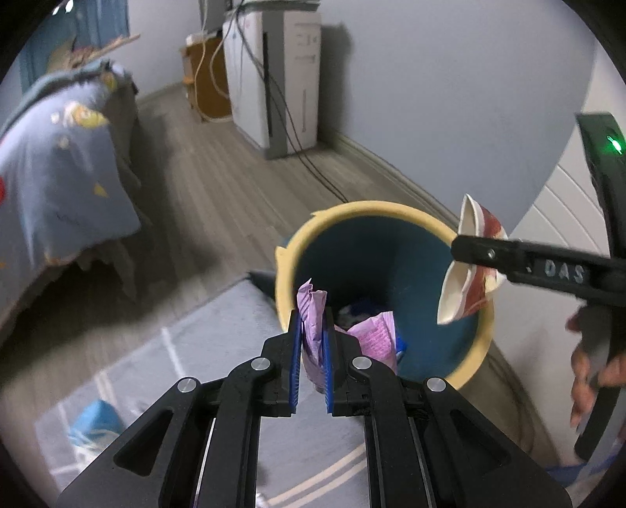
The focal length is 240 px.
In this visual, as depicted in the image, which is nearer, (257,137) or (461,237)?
(461,237)

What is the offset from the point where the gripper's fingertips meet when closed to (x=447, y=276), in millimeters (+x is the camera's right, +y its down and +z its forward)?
(98, -21, 25)

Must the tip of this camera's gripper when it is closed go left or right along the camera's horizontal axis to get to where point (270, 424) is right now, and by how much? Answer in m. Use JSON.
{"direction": "left", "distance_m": 0.041}

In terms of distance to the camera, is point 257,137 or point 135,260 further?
point 257,137

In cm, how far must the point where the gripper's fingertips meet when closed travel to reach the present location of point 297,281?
13.3

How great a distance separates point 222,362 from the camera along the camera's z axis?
22.2cm

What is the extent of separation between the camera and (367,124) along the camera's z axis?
0.710 meters

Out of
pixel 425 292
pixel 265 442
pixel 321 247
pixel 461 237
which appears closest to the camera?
pixel 461 237

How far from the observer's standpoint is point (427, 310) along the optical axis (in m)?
0.372

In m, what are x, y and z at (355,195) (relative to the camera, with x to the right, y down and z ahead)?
(0.134, -0.200, 0.740)

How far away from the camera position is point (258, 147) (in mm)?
852

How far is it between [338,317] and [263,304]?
0.747 ft

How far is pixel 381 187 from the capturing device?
2.524 ft

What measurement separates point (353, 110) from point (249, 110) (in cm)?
38.2

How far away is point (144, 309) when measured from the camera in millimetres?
483

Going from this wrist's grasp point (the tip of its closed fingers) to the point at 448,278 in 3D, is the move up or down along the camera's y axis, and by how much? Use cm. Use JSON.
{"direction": "up", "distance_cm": 2.0}

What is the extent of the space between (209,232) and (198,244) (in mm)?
49

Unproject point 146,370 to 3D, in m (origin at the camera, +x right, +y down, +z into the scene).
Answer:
(-0.192, 0.130, 0.206)

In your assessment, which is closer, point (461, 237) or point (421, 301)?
point (461, 237)

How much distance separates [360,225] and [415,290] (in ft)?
0.533

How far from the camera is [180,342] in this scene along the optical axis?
0.230 m

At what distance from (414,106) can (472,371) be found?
0.639 m

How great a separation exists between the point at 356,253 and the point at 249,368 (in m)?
0.309

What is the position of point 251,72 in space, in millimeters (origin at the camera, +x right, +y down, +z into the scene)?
(-203, -608, 594)

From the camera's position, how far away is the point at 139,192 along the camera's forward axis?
0.750 metres

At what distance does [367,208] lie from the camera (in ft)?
1.031

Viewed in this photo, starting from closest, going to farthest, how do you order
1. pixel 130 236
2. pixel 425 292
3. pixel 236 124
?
pixel 425 292 → pixel 130 236 → pixel 236 124
